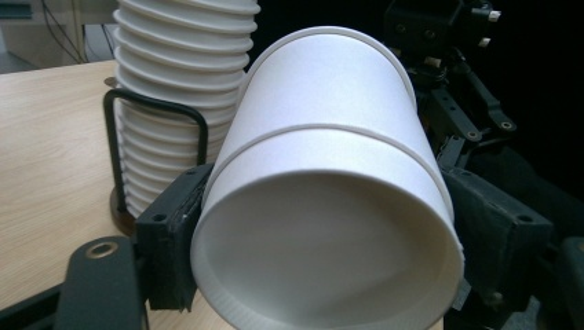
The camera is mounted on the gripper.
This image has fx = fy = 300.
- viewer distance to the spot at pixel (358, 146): 6 cm.
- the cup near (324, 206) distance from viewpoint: 7 cm.
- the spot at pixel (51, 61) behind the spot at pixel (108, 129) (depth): 128 cm.
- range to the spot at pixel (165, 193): 8 cm.
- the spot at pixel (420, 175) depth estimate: 6 cm.
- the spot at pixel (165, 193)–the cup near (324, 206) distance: 4 cm.
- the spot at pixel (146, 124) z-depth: 20 cm.
